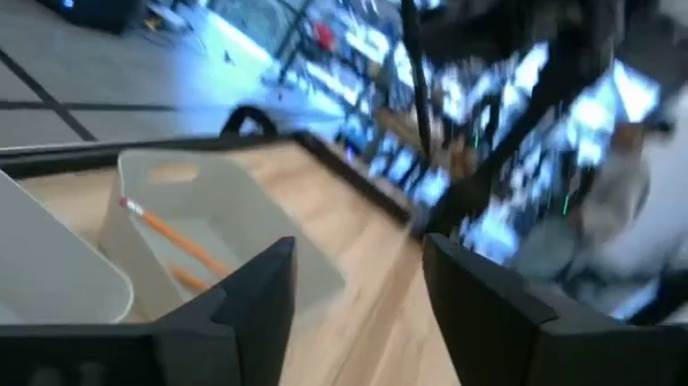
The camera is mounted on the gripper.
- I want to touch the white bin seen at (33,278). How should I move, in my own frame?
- left 0.188 m, down 0.075 m and forward 0.095 m
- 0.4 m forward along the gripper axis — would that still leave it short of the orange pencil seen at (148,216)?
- no
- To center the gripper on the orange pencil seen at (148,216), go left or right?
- left
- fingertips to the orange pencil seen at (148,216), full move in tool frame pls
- left 0.149 m, down 0.066 m and forward 0.169 m
